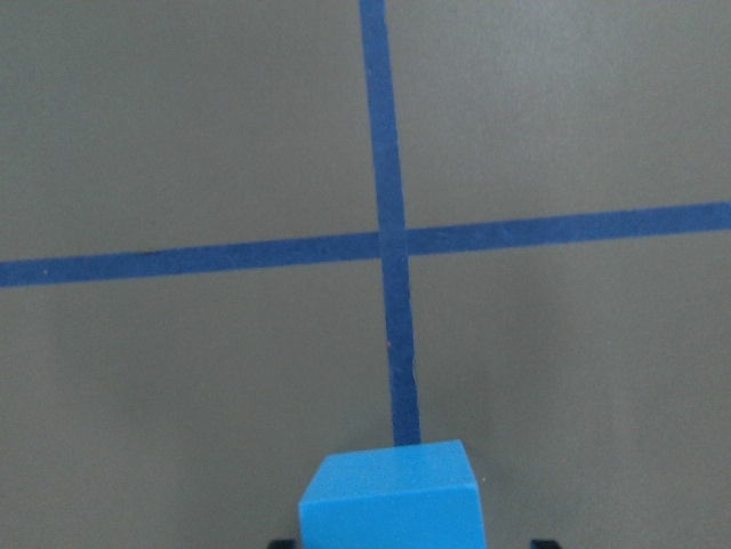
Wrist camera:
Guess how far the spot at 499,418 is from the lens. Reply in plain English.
It's 193 mm away.
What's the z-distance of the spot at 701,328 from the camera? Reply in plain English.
Its depth is about 189 mm.
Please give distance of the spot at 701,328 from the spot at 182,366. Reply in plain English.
Straight line: 193 mm.
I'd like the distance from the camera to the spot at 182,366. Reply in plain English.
Maybe 202 mm.
